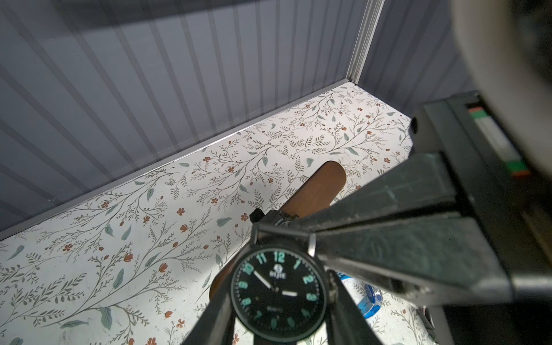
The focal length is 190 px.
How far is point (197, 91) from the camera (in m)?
0.47
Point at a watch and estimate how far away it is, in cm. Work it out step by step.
Location: (279, 294)
Endpoints: (230, 295), (326, 289)
Apparent size = sqrt((326 - 230)^2 + (295 - 289)^2) = 96 px
True size ≈ 3.4 cm
Distance from the camera = focal length * true size / apparent size = 190 * 3.4 / 96 = 6.7 cm
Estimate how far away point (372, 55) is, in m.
0.71
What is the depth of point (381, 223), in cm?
7.4
